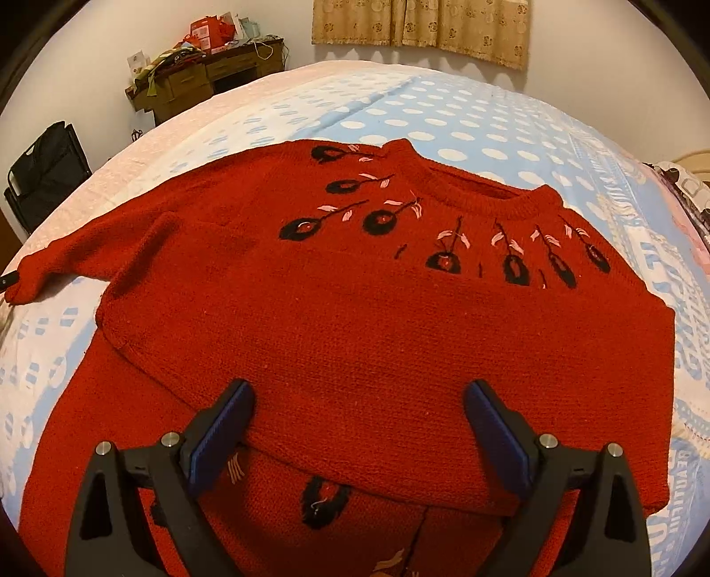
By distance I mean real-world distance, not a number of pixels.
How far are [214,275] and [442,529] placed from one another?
0.168 meters

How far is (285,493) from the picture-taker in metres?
0.083

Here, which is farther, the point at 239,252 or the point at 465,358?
the point at 239,252

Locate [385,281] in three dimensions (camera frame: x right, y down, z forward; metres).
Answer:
(0.015, -0.013, 0.140)

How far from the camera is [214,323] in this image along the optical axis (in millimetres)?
125

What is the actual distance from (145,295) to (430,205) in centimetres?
20.3

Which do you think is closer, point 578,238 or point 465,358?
point 465,358

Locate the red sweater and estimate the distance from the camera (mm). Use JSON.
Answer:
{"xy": [377, 320], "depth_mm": 128}

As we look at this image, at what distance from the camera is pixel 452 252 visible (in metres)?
0.158

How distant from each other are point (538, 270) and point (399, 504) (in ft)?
0.506

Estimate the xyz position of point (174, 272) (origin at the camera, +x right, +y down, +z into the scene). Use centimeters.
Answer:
(-11.4, -2.1, 14.2)

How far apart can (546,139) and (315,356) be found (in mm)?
505

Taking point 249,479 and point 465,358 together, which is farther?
point 465,358

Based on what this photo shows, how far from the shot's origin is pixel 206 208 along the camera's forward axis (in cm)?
18.7

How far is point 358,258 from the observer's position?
0.150 metres

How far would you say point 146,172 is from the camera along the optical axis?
0.887 feet

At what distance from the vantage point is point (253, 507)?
0.255 ft

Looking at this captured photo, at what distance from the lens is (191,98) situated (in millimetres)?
1056
